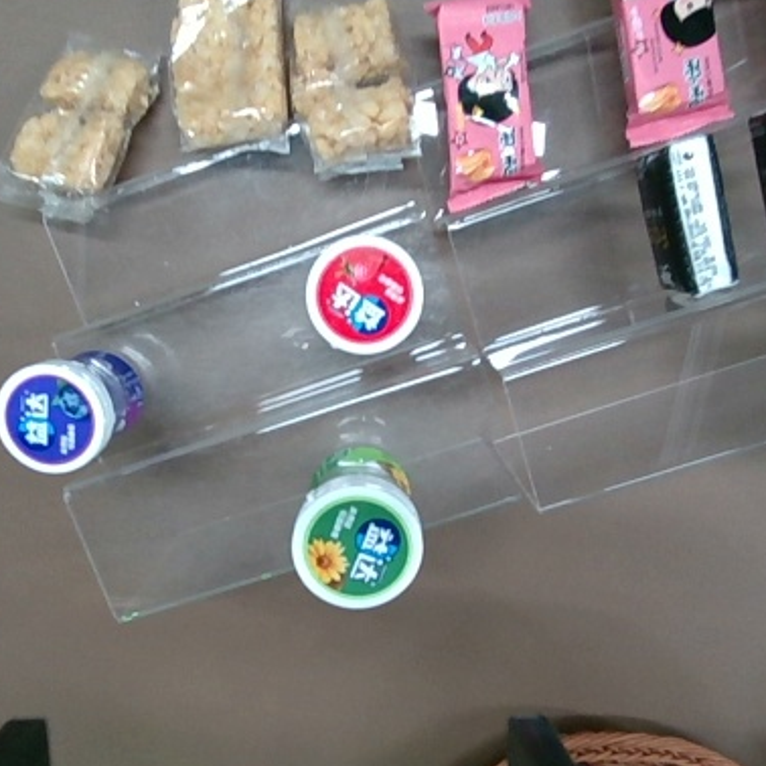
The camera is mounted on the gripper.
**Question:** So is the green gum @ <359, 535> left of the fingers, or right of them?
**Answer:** right

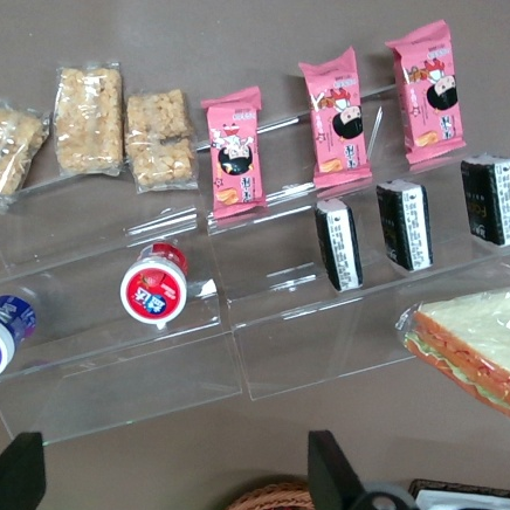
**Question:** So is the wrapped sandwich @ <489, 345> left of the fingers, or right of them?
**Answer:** right

